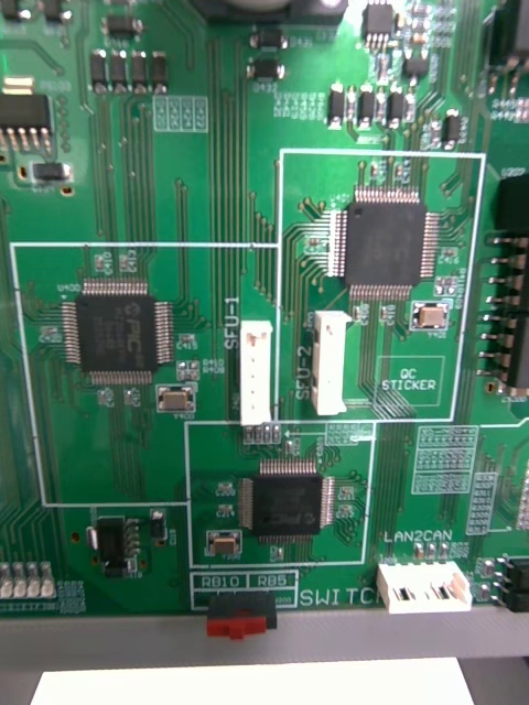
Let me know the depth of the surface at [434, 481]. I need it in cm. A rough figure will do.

roughly 6 centimeters

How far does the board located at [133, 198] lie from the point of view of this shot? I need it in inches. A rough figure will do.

roughly 2 inches

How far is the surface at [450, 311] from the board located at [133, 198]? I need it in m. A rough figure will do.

roughly 0.04 meters

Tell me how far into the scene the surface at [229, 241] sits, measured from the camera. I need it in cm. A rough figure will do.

roughly 5 centimeters

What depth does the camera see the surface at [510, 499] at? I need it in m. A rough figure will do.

roughly 0.06 meters

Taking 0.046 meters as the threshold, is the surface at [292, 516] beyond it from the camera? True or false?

true

